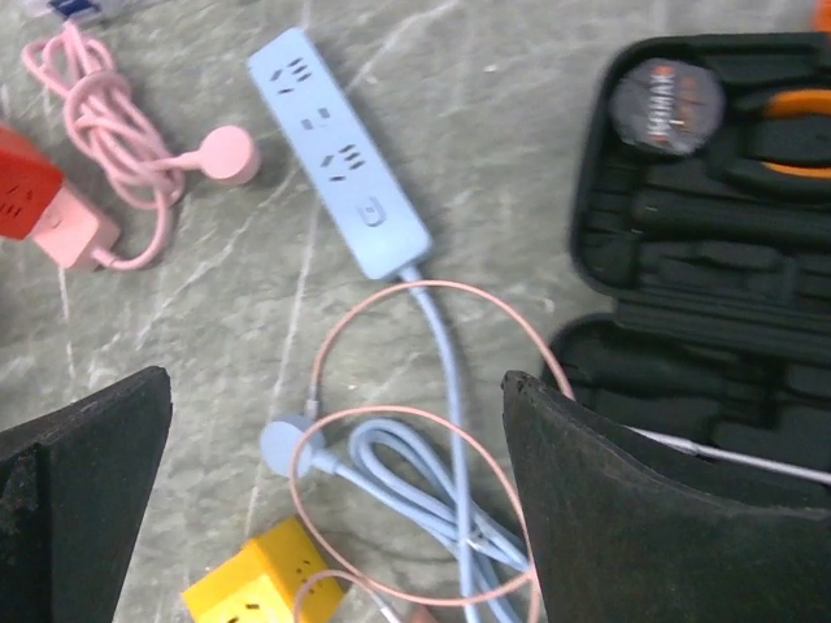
Question: If the red cube plug stays put, which way does the socket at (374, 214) go to reach it, right or left?
Answer: left

Question: Does the socket have a width larger than 6 cm?
Answer: no

